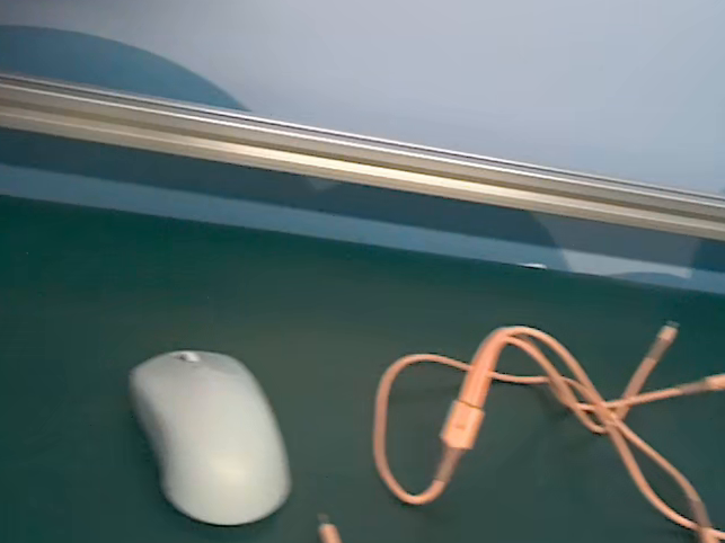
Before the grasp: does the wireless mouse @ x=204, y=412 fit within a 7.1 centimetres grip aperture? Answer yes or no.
Yes
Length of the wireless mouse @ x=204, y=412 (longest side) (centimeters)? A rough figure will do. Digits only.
9
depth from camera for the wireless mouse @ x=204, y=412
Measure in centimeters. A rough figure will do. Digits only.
36
